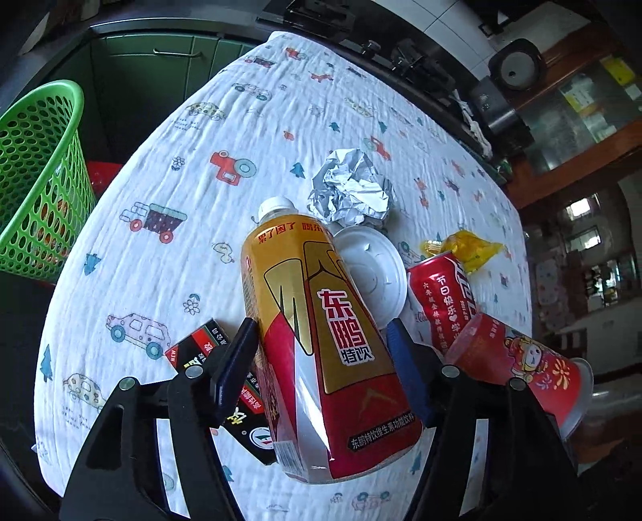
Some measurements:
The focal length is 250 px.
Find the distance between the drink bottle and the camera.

9.7 centimetres.

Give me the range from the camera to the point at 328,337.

9.8 centimetres.

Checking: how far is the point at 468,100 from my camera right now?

72.6 centimetres.

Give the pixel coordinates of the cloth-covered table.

169,257

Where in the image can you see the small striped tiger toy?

Not in this picture.

